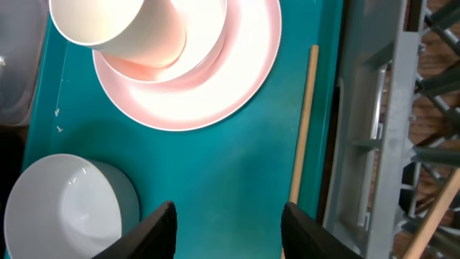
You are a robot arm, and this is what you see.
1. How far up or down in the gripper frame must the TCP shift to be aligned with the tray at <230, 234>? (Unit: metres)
0.11 down
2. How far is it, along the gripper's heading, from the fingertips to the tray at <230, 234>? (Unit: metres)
0.09
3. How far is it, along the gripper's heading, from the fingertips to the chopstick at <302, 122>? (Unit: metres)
0.12
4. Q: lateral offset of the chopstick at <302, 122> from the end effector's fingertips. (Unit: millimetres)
66 right
